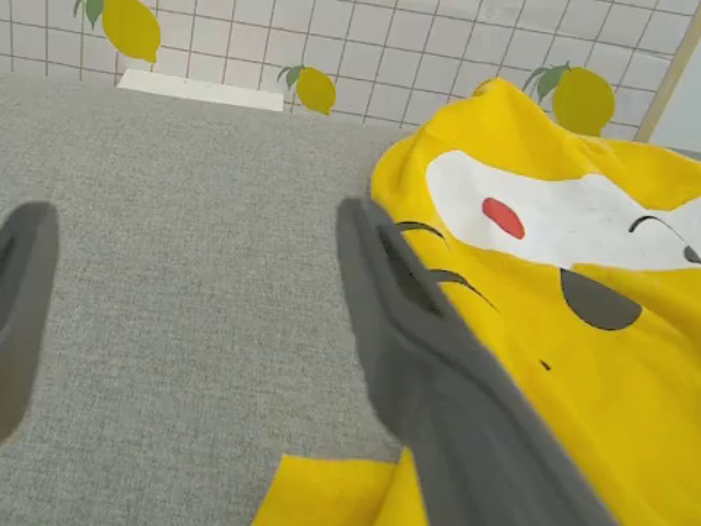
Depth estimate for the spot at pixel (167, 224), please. 31.5 cm
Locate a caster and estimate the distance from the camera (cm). not visible
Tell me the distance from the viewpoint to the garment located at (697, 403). 28.9 cm
